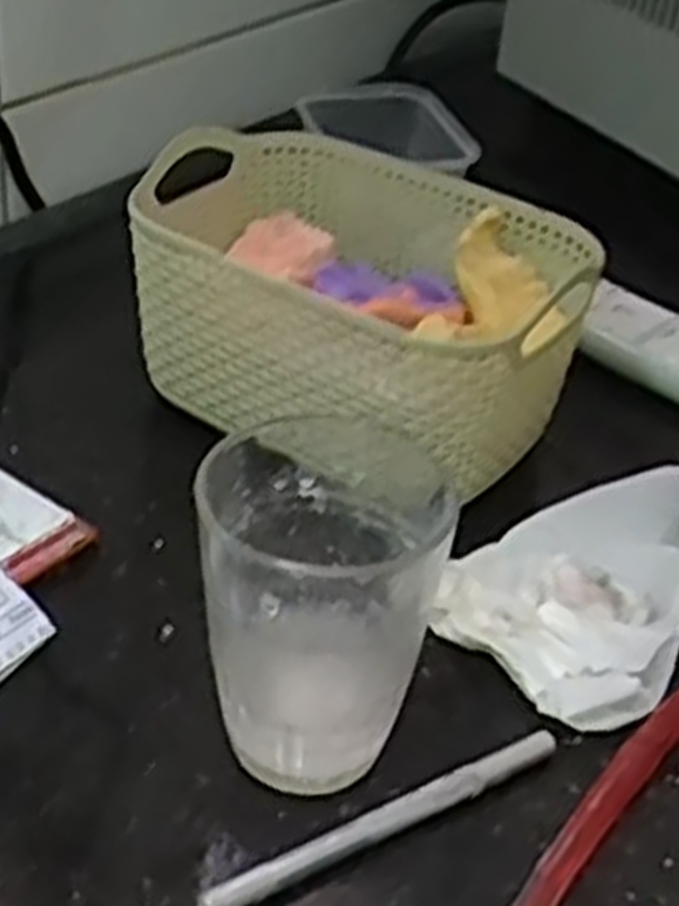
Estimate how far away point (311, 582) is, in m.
0.333
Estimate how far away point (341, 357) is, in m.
0.468
